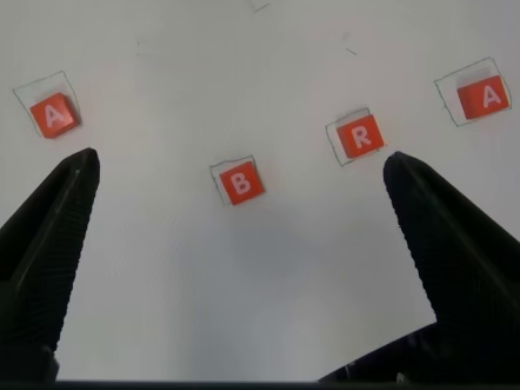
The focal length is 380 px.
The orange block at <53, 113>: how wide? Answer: roughly 32 millimetres
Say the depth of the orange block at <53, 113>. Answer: roughly 325 millimetres
